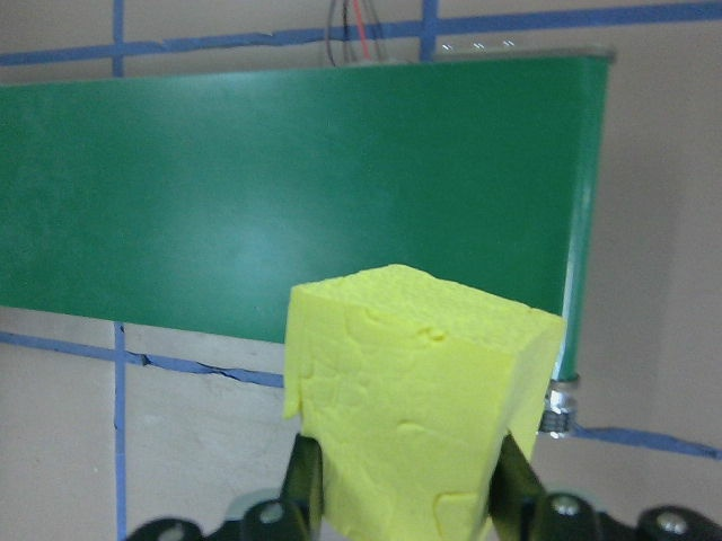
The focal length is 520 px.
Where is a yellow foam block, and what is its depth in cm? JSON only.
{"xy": [414, 369], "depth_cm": 12.7}
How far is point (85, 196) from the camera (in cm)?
32.5
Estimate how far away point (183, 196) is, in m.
0.302
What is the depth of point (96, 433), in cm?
43.8
